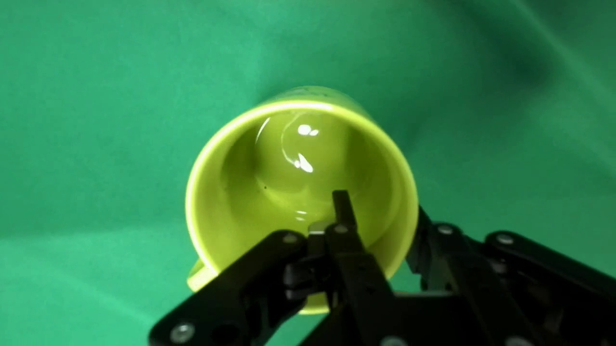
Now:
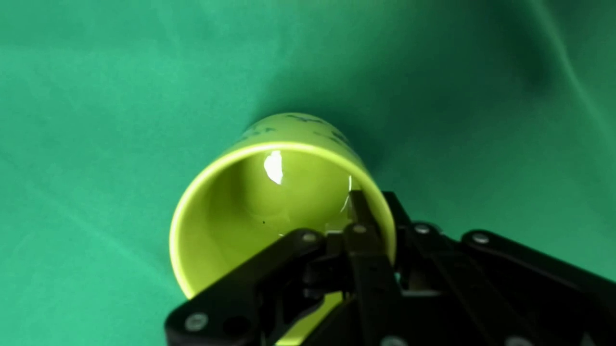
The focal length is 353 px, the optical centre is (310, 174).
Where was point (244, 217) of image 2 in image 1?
moved
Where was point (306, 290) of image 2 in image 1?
on the gripper
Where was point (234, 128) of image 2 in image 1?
hidden
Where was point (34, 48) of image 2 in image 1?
[161, 226]
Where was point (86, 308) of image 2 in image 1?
out of view
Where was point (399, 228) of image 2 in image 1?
on the gripper
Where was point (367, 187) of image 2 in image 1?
moved
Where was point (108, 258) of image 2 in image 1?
out of view
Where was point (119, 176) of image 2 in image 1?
hidden
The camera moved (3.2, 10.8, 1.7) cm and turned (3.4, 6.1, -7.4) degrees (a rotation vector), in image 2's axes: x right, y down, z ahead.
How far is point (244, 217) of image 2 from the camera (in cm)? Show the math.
Same point in image 1: it moved, so can't triangulate
Estimated depth ≈ 21.2 cm
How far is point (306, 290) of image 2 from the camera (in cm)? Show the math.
Same point in image 1: it moves with the camera, so can't triangulate
Estimated depth ≈ 12.2 cm
